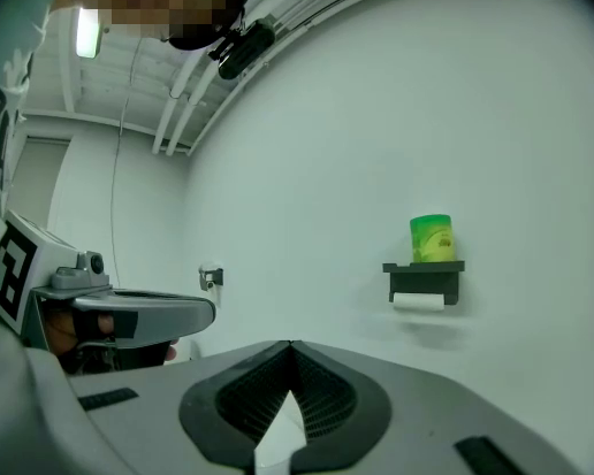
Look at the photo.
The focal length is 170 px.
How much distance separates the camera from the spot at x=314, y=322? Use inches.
21.2 in
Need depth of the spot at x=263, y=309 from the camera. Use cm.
71.4 cm
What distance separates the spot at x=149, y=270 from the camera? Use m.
1.588 m
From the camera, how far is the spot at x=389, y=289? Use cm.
41.4 cm
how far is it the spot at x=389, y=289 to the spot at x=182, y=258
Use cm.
199.0 cm
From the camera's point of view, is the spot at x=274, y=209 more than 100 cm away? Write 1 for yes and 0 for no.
0
